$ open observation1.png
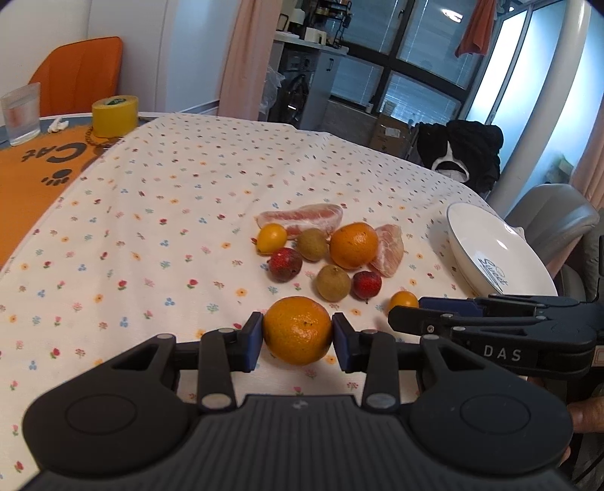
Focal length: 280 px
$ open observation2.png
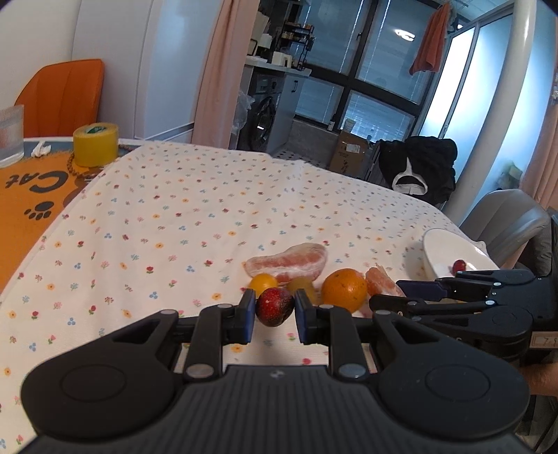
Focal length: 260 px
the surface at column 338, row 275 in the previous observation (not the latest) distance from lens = 21.2 cm
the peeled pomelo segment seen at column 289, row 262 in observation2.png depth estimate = 24.1 cm
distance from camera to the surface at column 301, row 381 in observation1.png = 16.3 cm
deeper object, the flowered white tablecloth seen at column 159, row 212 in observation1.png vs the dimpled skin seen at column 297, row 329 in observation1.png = The flowered white tablecloth
